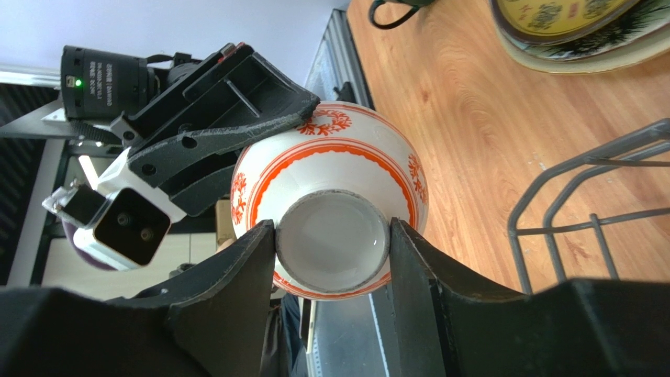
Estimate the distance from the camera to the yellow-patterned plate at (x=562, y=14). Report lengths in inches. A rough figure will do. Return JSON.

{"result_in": 10}

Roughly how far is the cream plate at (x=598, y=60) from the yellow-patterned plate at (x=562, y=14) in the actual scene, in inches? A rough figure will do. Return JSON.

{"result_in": 2}

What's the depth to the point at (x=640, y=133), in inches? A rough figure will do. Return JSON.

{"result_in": 6}

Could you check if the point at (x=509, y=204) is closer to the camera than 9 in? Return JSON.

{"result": false}

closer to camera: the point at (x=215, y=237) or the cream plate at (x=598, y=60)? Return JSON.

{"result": "cream plate at (x=598, y=60)"}

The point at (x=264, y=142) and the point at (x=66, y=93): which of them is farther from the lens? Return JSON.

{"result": "point at (x=66, y=93)"}

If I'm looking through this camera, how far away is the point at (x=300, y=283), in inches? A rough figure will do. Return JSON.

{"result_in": 6}

